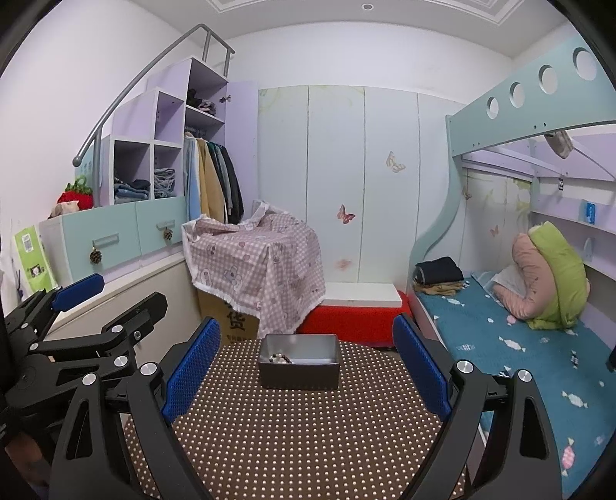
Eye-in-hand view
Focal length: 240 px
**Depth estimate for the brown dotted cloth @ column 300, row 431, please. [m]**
That's 0.304 metres.

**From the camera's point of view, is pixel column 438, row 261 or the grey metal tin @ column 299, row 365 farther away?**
I think pixel column 438, row 261.

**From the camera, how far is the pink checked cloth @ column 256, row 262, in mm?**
It's roughly 989 millimetres from the lens.

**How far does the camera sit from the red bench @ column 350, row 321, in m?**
1.447 metres.

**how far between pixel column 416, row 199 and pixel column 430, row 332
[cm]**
Around 92.3 centimetres.

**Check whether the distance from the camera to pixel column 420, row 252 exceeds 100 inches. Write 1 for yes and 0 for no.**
0

